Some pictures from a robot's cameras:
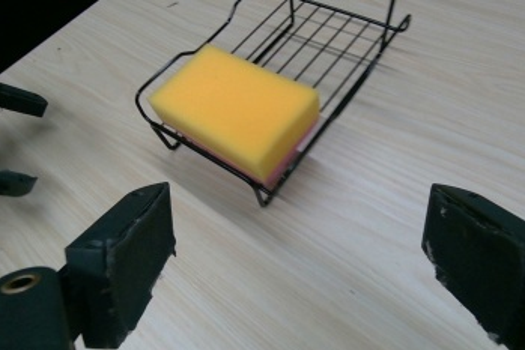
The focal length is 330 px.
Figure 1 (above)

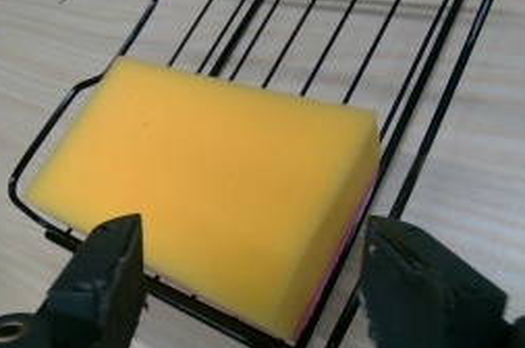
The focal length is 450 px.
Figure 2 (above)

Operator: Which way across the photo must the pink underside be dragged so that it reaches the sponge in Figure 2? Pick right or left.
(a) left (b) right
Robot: (a) left
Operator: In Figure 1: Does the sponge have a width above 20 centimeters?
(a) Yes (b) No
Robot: (b) No
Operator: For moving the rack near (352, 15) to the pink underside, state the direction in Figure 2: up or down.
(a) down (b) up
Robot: (a) down
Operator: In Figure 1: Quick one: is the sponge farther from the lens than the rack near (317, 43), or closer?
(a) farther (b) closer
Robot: (b) closer
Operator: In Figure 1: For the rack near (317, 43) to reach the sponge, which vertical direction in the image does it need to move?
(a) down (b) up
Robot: (a) down
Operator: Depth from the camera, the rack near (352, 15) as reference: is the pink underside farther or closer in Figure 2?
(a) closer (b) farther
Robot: (a) closer
